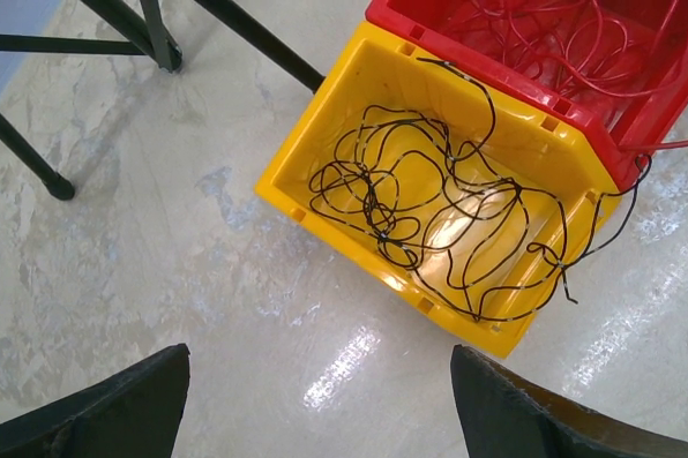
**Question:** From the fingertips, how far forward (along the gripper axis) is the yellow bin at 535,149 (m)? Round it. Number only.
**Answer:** 0.14

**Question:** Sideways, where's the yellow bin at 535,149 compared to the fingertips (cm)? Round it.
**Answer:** right by 12

